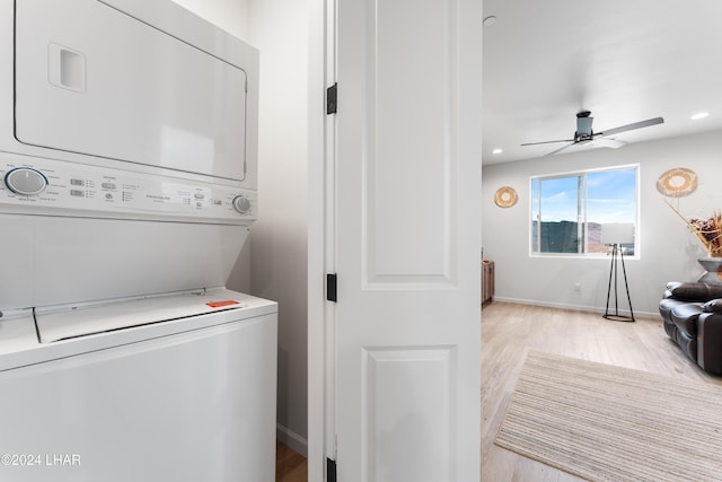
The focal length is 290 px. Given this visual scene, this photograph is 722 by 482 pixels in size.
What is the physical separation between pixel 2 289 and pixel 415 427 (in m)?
1.38

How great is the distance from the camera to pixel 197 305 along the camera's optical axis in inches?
44.0

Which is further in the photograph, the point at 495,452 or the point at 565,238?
the point at 565,238

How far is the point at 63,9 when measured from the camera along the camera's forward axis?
2.82 feet

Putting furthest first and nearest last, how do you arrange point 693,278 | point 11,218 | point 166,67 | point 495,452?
point 693,278, point 495,452, point 166,67, point 11,218

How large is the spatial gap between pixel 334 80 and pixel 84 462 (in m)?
1.33

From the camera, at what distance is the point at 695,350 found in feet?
9.08

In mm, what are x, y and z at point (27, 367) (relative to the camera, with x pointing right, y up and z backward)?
(-777, -295, -682)

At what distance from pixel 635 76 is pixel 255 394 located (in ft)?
12.4

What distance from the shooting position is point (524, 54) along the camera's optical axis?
7.57 feet

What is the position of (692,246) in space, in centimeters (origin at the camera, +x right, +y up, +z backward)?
(465, -8, -410)

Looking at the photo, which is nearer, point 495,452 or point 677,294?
point 495,452

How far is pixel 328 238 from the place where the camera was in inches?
41.4

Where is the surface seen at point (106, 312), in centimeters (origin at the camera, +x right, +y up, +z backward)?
(-87, -24, -100)

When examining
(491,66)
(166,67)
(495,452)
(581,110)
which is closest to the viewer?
(166,67)

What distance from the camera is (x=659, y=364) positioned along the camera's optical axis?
286cm

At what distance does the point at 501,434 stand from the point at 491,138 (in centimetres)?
378

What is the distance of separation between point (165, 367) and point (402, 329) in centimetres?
76

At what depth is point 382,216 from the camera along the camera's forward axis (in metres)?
1.01

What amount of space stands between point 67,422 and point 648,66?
403cm

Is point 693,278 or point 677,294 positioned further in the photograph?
point 693,278

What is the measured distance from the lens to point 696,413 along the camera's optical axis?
2.04 meters

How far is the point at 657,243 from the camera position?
171 inches
